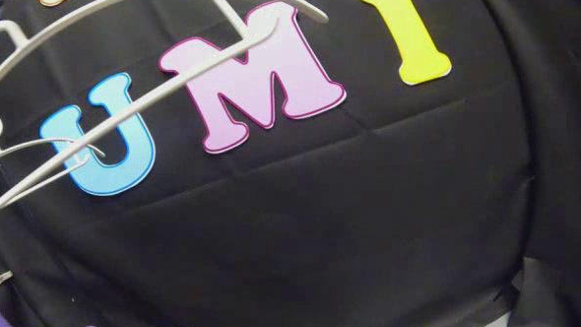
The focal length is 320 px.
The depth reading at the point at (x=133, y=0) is 62.2 centimeters.
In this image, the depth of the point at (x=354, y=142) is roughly 71.0 centimeters.
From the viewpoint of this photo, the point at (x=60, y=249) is 73.1 centimeters away.
